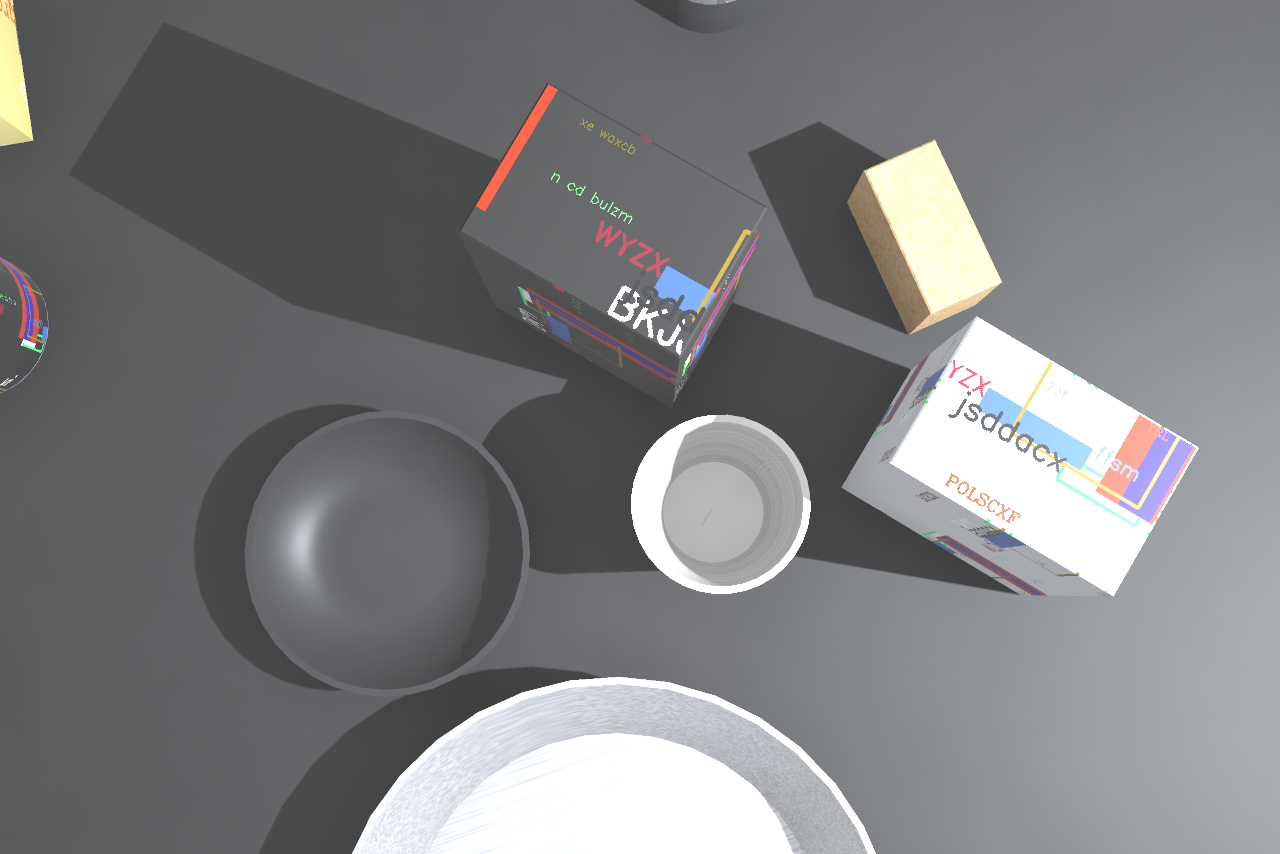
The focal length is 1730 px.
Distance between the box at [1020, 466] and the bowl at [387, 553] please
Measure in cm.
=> Approx. 29.7 cm.
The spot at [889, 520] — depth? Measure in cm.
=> Approx. 78.8 cm.
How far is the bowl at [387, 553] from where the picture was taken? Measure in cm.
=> Approx. 78.3 cm.
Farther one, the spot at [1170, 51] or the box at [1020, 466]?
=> The spot at [1170, 51].
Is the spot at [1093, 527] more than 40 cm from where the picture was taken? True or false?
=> True.
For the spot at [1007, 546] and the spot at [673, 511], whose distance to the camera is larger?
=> The spot at [673, 511].
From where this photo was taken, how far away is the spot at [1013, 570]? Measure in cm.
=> Approx. 72.0 cm.
